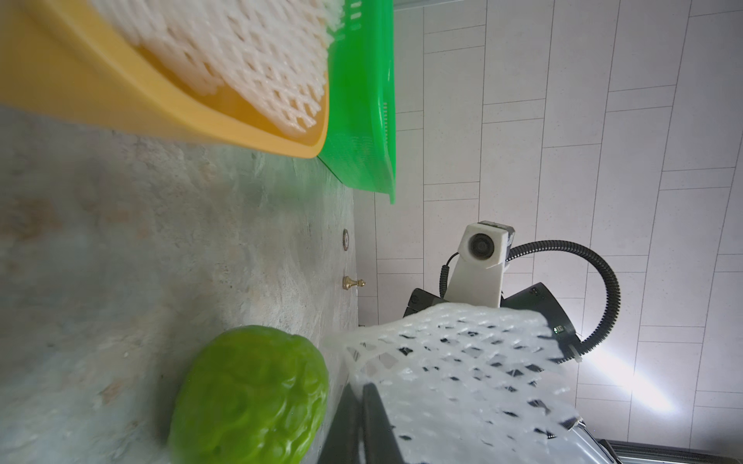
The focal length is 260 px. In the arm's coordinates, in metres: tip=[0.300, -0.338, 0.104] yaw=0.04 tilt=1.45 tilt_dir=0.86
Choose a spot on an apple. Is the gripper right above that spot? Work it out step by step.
Apple: at (249, 393)
Going straight down, the gripper lands at: (146, 384)
Error right in the image ≈ 0.006 m
Error up in the image ≈ -0.002 m
Image right, in the arm's axes = (cos(yaw), sin(yaw)) = (cos(0.04), sin(0.04)) = (0.999, 0.040)
Image up, in the arm's axes = (-sin(yaw), cos(yaw)) = (-0.040, 0.999)
Move = error right × image right + error up × image up = 0.006 × (0.999, 0.040) + (-0.002) × (-0.040, 0.999) = (0.006, -0.002) m
Target = tip + move = (0.300, -0.338) + (0.006, -0.002) = (0.306, -0.340) m
Distance to move = √(0.006² + (-0.002)²) = 0.006 m
Lined up (within 0.02 m)? 0.006 < 0.02, so yes
